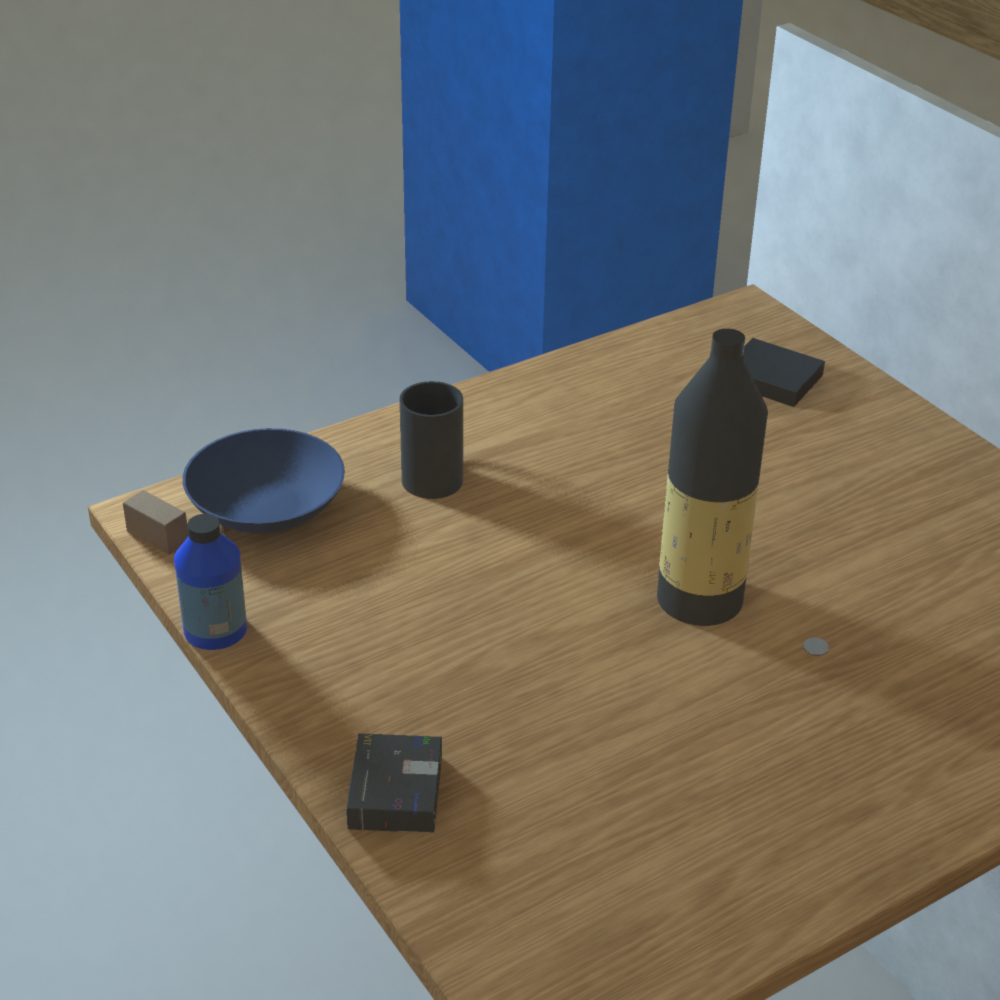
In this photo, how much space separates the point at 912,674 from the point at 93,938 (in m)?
1.42

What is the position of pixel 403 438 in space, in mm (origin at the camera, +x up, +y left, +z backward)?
(66, 104, -1835)

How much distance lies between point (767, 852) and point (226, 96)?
12.914 feet

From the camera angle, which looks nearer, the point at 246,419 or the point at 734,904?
the point at 734,904

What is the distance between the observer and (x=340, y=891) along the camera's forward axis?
8.554ft

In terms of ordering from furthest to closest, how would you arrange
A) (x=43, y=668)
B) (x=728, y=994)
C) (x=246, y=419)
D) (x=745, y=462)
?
1. (x=246, y=419)
2. (x=43, y=668)
3. (x=745, y=462)
4. (x=728, y=994)

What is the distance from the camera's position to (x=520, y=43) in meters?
3.24

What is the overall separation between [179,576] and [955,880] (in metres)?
0.76

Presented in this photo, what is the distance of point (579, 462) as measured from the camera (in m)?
1.92

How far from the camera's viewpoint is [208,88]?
16.420 ft

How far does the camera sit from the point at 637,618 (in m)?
1.71

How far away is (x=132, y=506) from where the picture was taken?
1.78m

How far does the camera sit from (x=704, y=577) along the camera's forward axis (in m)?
1.66

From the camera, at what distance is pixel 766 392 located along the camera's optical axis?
202.6 cm

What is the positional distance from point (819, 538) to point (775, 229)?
528 millimetres

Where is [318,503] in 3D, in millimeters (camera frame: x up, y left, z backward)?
(-4, 196, -1833)

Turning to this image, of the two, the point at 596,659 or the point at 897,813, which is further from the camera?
the point at 596,659
